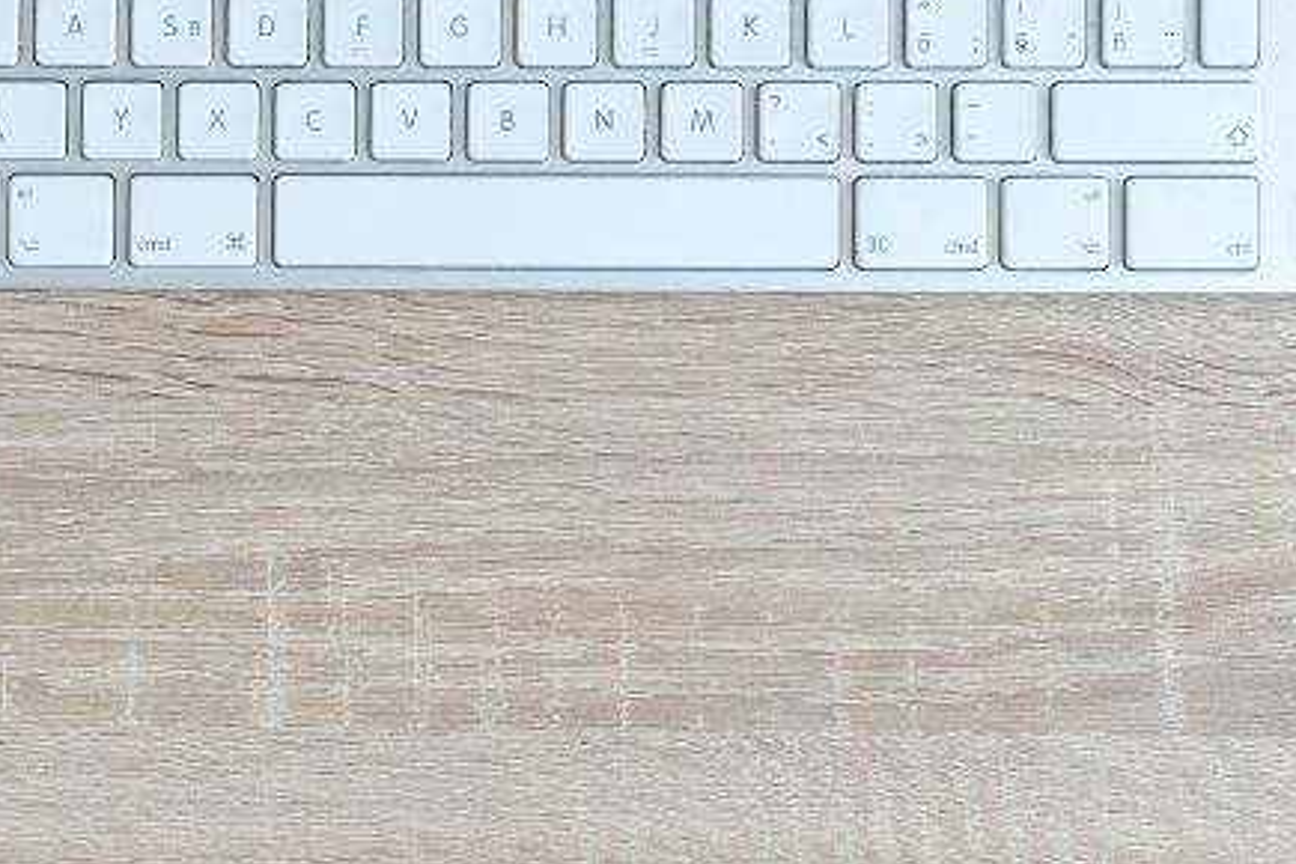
The straight-line distance between the spacebar key located at <552, 221> and the shift key located at <1154, 123> is 12 cm.
The estimated length of the spacebar key located at <552, 221> is 11 cm.
From where the picture was taken, the shift key located at <1154, 123> is about 59 cm away.
